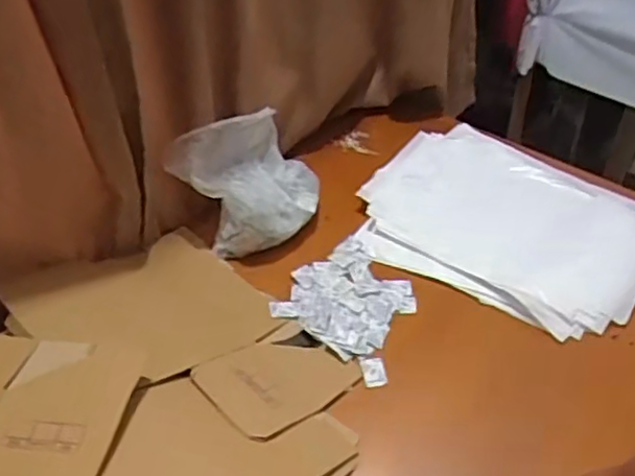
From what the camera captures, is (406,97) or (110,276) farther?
(406,97)

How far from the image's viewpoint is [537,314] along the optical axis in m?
0.931

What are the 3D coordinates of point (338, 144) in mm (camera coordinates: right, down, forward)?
(40, -174, 1271)

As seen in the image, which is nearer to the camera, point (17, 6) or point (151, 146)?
point (17, 6)

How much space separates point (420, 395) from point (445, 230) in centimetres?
27.7

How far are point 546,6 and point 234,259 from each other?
858 mm

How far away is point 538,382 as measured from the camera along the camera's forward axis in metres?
0.902

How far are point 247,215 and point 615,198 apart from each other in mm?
601

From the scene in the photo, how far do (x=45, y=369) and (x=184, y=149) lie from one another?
379mm

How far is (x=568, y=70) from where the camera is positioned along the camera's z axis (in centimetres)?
139.7

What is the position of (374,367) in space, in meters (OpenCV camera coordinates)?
(0.075, 0.171, 0.899)

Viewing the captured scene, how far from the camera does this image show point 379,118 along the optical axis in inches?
51.74

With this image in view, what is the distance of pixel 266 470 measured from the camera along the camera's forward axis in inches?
29.95

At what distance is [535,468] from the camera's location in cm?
82.2

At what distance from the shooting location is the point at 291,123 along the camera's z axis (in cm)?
138.6

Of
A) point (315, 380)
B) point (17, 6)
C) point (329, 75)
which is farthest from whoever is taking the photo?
point (329, 75)

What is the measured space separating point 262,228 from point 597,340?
0.501 metres

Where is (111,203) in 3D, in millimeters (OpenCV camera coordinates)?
(-286, -49, 956)

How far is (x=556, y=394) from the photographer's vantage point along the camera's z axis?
2.909 ft

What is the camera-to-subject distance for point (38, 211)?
35.25 inches

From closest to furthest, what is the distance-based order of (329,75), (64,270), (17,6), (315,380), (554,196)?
(17,6), (315,380), (64,270), (554,196), (329,75)

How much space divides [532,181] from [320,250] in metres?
0.378

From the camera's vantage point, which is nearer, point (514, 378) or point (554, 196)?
point (514, 378)
